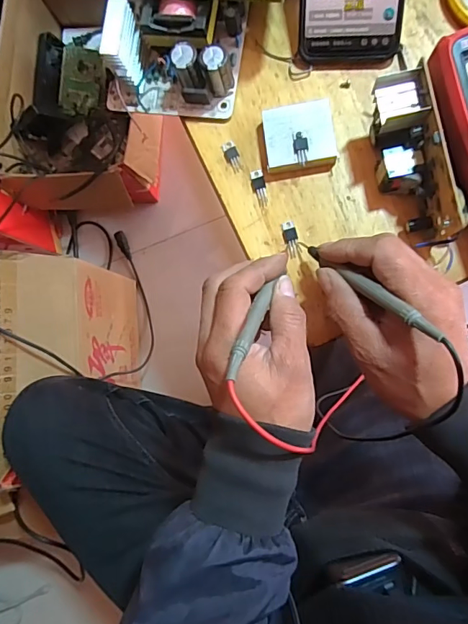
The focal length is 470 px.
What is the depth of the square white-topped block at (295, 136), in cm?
37.5
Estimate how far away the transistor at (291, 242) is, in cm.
37.8
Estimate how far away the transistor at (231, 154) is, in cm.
39.1
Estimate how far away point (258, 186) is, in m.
0.38
